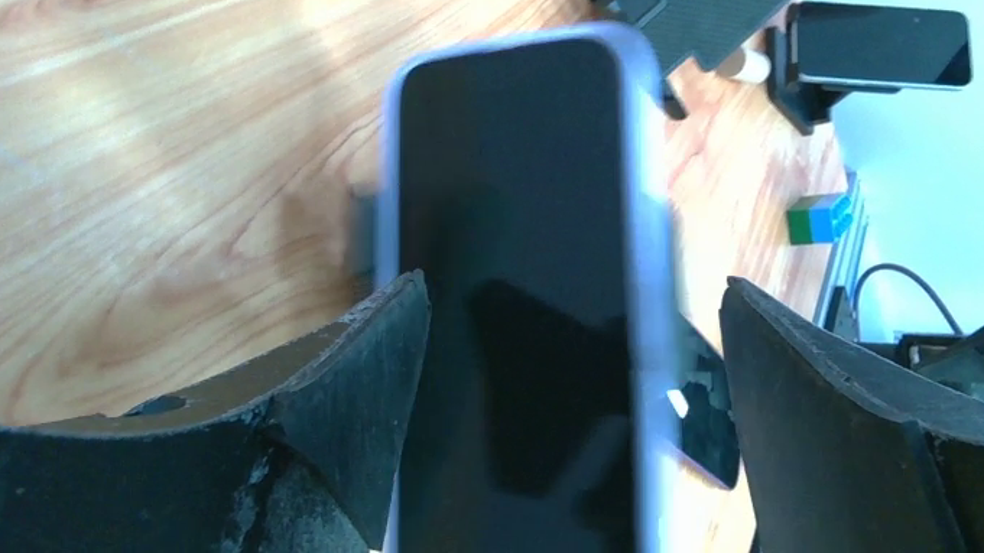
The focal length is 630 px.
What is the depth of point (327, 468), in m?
0.086
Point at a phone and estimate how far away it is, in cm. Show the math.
Position in the image: (895, 48)
Edge pixels: (790, 42), (969, 53)
Apparent size = √((969 − 790)² + (53 − 42)²) = 179 px
Real size ≈ 14.5 cm
Distance = focal length × real size / apparent size = 630 × 14.5 / 179 = 51.0 cm
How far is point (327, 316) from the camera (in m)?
0.186
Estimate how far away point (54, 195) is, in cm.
13.5
